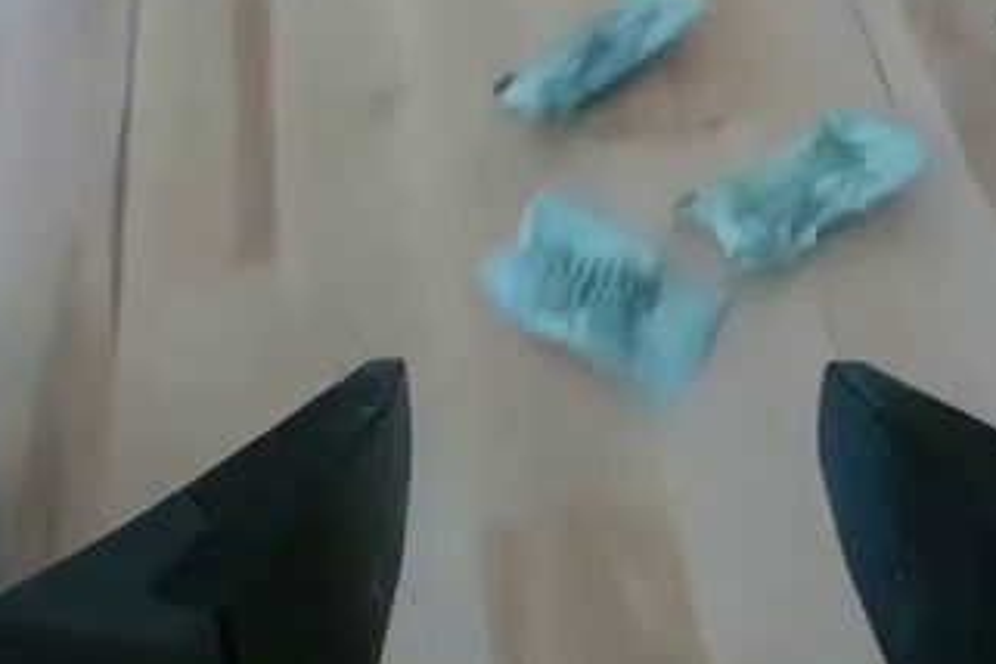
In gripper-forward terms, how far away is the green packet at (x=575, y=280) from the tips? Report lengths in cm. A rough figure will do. 13 centimetres
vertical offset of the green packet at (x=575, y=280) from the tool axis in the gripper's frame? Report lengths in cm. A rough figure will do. down: 4 centimetres
